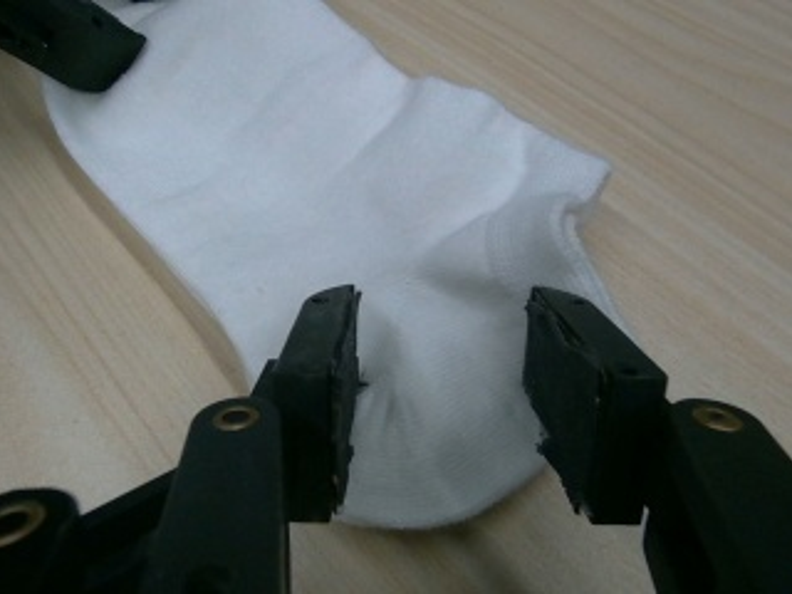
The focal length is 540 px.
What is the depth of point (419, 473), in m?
0.090
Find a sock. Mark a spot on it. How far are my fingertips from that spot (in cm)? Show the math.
Where the fingertips would meet: pixel (437, 328), depth ≈ 11.2 cm
Sock: pixel (305, 172), depth ≈ 13.0 cm
Forward = object depth − fingertip depth = 13.0 − 11.2 = 1.8 cm
Right of the fingertips ≈ -3.0 cm
Down from the fingertips ≈ -3.7 cm
Distance = √(forward² + right² + down²) = √(1.8² + (-3.0)² + (-3.7)²) = 5.1 cm
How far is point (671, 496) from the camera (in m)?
0.063
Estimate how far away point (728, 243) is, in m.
0.132
